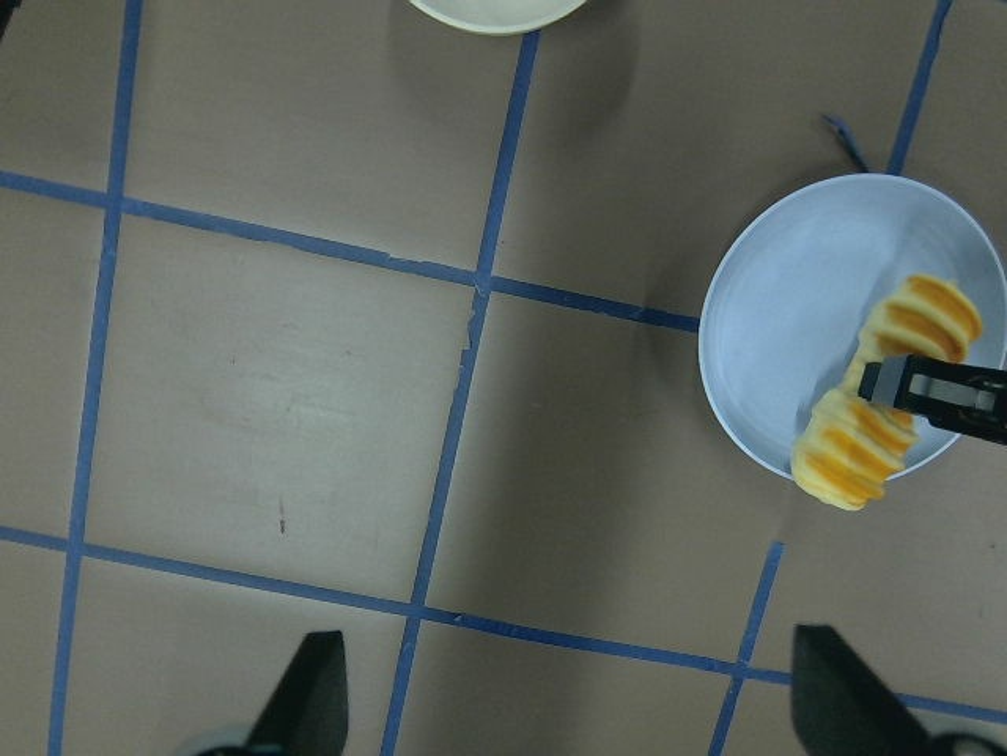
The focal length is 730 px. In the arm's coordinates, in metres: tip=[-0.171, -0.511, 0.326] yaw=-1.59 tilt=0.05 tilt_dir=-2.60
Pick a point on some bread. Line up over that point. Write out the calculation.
Bread: at (855, 441)
Where the gripper would land: (517, 391)
Gap right in the image ≈ 0.201 m
Gap up in the image ≈ -0.026 m
Image right, in the arm's axes = (cos(yaw), sin(yaw)) = (cos(-1.59), sin(-1.59)) = (-0.019, -1.000)
Image up, in the arm's axes = (-sin(yaw), cos(yaw)) = (1.000, -0.019)
Move = gap right × image right + gap up × image up = 0.201 × (-0.019, -1.000) + (-0.026) × (1.000, -0.019) = (-0.030, -0.201) m
Target = tip + move = (-0.171, -0.511) + (-0.030, -0.201) = (-0.201, -0.712) m
Distance to move = √((-0.030)² + (-0.201)²) = 0.203 m
Lined up to begin with (within 0.02 m)? 0.203 ≥ 0.02, so no
